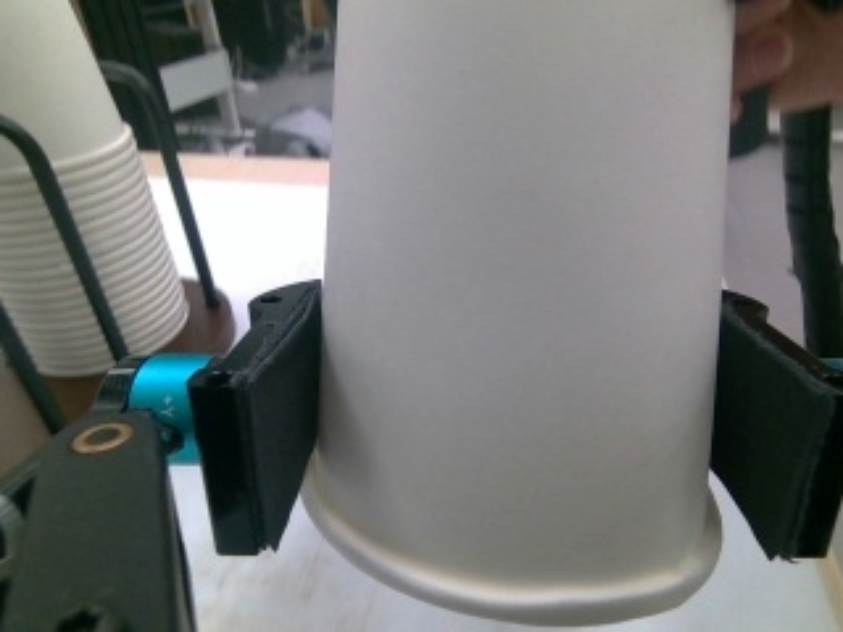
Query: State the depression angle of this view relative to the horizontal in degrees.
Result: 34
